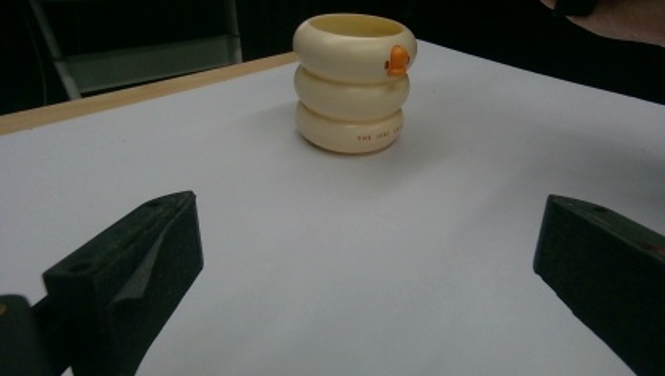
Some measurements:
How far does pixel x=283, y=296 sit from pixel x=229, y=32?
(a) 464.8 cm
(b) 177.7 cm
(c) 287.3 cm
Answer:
b
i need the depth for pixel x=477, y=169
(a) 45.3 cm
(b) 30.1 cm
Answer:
b
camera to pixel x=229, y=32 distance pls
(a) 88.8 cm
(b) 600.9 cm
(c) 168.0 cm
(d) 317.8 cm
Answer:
c
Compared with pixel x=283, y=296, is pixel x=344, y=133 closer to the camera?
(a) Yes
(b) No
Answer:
b
